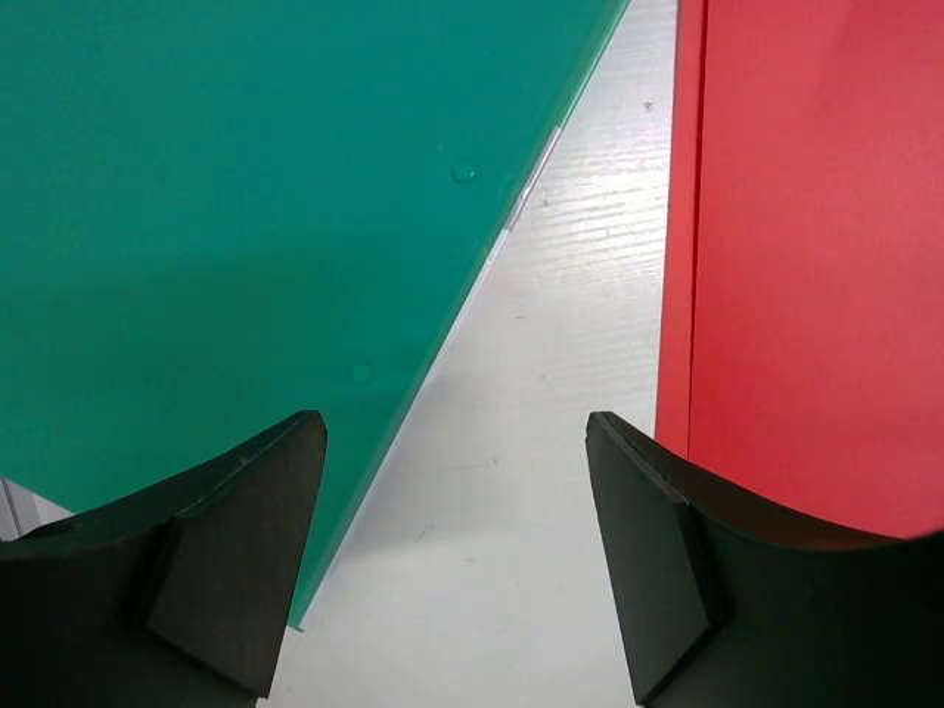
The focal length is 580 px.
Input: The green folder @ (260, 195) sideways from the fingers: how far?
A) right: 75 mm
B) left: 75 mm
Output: B
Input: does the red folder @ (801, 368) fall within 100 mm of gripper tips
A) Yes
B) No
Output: B
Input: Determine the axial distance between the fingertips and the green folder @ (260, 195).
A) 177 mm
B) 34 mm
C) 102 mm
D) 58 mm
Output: C
